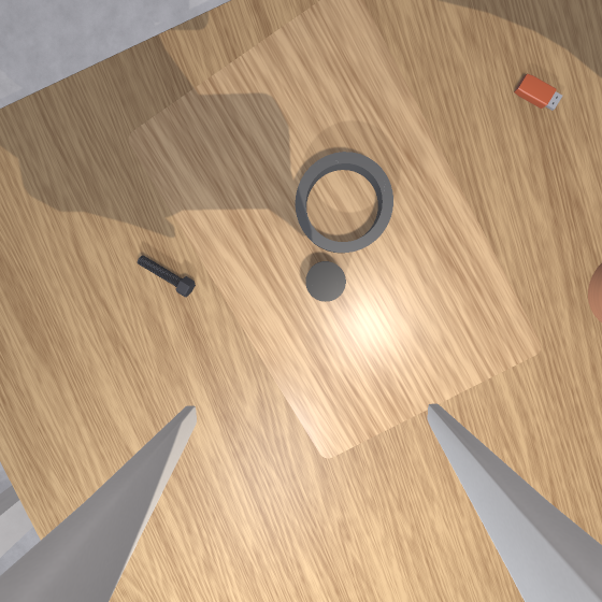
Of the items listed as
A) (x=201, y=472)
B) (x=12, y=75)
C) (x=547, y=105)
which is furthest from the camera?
(x=12, y=75)

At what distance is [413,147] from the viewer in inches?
12.93

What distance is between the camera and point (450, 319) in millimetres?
351

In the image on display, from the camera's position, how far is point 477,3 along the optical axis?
308 millimetres

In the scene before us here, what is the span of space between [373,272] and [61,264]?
0.356m

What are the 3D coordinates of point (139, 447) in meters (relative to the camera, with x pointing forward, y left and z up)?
(0.393, 0.200, -0.182)

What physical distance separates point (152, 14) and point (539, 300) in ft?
4.421

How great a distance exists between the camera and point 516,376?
35.6 centimetres

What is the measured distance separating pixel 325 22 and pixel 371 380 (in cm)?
37.6

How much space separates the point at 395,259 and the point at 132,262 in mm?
294

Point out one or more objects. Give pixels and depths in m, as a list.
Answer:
- cap [326, 281]: 0.322 m
- plug [538, 92]: 0.307 m
- bolt [169, 276]: 0.347 m

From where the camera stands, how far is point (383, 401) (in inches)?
14.47

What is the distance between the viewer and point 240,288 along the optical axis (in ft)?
1.177

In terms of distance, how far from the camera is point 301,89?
12.86 inches

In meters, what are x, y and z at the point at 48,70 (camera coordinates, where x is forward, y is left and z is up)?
(1.053, 0.835, 0.764)

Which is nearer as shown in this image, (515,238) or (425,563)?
(515,238)

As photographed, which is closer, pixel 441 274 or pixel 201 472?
pixel 441 274

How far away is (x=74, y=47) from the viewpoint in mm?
1039
